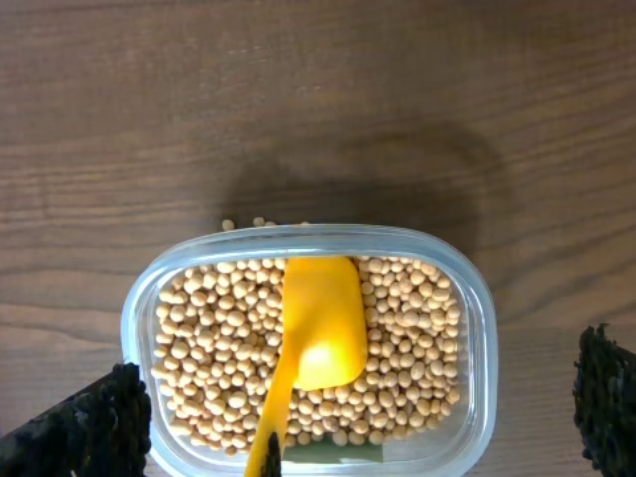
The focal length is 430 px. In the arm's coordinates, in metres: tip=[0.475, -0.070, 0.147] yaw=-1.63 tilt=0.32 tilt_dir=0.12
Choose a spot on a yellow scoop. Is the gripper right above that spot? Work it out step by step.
Yellow scoop: at (325, 331)
Where the gripper would land: (359, 287)
Error right in the picture ≈ -0.014 m
Error up in the picture ≈ -0.016 m
Picture right, in the arm's axes = (cos(yaw), sin(yaw)) = (cos(-1.63), sin(-1.63)) = (-0.059, -0.998)
Picture up, in the arm's axes = (-sin(yaw), cos(yaw)) = (0.998, -0.059)
Move = error right × picture right + error up × picture up = -0.014 × (-0.059, -0.998) + (-0.016) × (0.998, -0.059) = (-0.015, 0.015) m
New position = tip + move = (0.475, -0.070) + (-0.015, 0.015) = (0.460, -0.055) m
Length of the move = √((-0.015)² + 0.015²) = 0.021 m
Lined up (within 0.02 m)? 0.021 ≥ 0.02, so no
